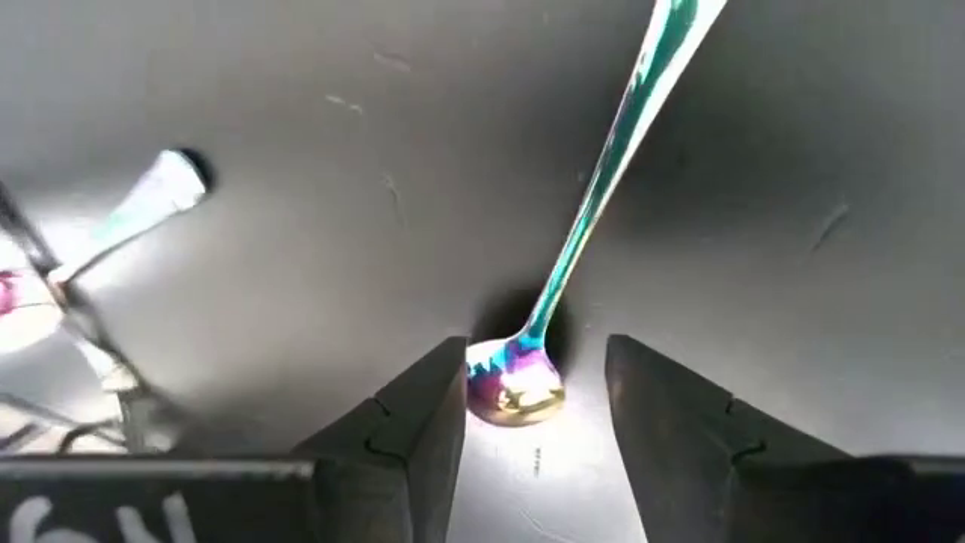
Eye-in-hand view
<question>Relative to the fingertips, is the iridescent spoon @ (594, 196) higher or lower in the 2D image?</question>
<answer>higher</answer>
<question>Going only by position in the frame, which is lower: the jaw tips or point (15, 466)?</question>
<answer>point (15, 466)</answer>
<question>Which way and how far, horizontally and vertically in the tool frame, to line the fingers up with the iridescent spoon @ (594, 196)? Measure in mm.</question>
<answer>right by 17 mm and up by 30 mm</answer>
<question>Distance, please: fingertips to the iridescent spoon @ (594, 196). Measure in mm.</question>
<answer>47 mm</answer>
